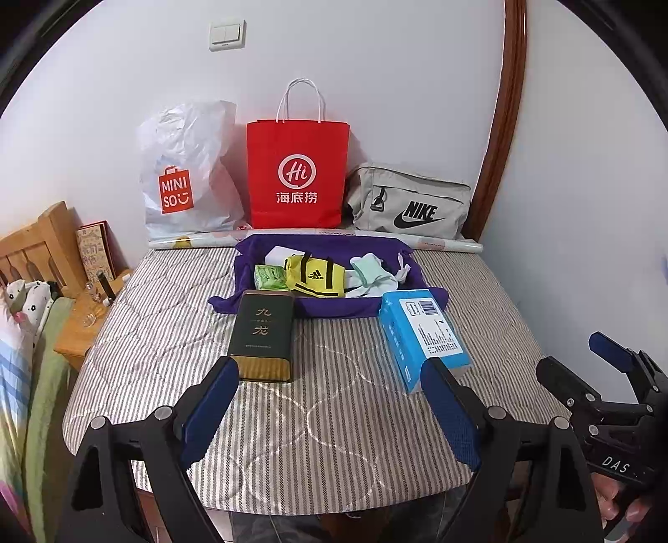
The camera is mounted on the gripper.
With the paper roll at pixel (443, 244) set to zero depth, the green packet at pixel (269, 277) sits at -21 centimeters.
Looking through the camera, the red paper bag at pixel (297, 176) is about 54 centimeters away.
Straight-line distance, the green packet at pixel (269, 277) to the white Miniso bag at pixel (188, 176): 30 centimeters.
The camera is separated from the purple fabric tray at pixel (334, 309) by 41 centimeters.
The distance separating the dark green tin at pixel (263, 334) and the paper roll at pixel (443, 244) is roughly 52 centimeters.
